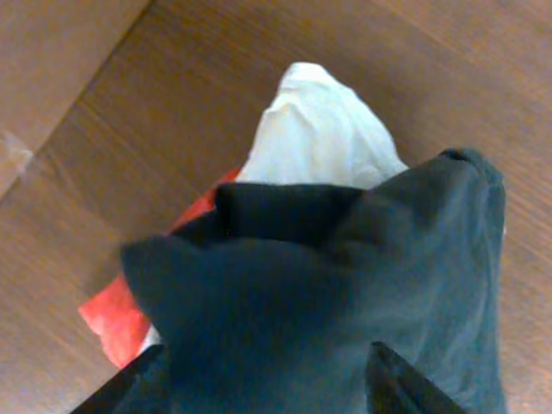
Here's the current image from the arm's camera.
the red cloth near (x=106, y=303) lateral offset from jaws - Left 122 millimeters
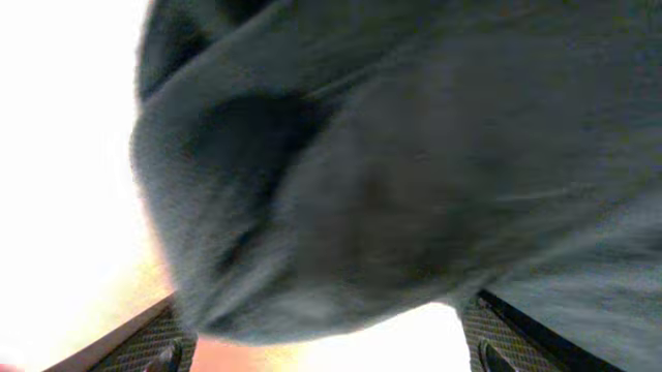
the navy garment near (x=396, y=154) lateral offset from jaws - Right 18 millimeters
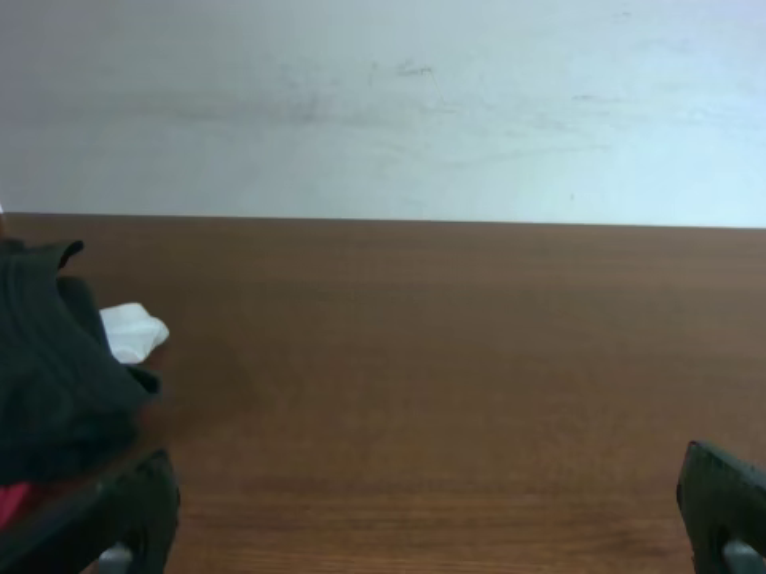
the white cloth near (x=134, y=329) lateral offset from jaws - Left 218 millimeters
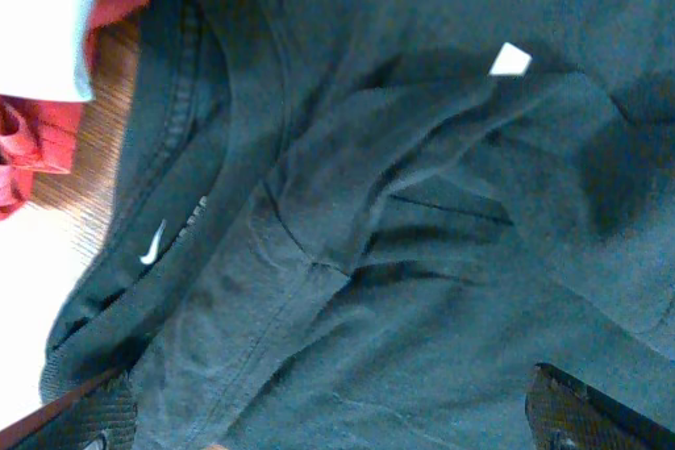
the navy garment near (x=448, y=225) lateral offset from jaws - Right 46 millimeters
